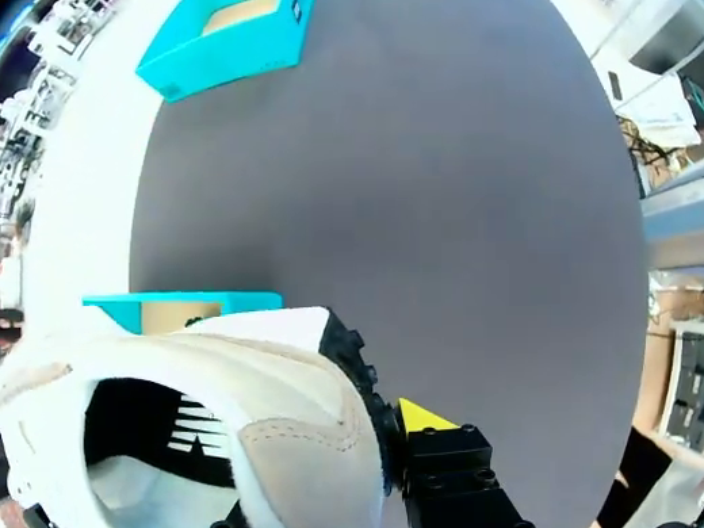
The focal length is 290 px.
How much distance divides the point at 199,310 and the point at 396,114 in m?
0.420

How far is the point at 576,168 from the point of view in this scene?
0.351 m

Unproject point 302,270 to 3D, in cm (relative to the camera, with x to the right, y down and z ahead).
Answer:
(-6.7, 0.8, 38.5)

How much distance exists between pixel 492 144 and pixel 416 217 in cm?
17.4

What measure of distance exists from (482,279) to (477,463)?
323mm

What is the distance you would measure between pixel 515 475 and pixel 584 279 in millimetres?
340

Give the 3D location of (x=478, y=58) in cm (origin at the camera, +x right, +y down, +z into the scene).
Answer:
(21.9, -38.7, 38.9)

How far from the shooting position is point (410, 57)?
0.403m

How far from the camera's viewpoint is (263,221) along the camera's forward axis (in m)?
0.399

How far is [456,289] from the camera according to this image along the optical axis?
0.359 metres

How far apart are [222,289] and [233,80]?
0.400 m

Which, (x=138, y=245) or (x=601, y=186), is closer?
(x=601, y=186)

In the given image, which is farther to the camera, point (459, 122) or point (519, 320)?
point (459, 122)

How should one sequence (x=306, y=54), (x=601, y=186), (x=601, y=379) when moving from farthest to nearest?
(x=306, y=54)
(x=601, y=186)
(x=601, y=379)

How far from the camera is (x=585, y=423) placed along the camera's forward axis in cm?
30.6

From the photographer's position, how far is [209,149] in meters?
0.427

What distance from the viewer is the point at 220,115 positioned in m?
0.433

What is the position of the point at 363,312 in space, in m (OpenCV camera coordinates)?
(0.015, 0.063, 0.370)

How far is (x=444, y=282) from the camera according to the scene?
1.186 feet

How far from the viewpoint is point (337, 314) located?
37.3cm

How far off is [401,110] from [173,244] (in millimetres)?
423

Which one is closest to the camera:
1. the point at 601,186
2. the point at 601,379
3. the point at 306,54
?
the point at 601,379

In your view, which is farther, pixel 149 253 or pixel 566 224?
pixel 149 253
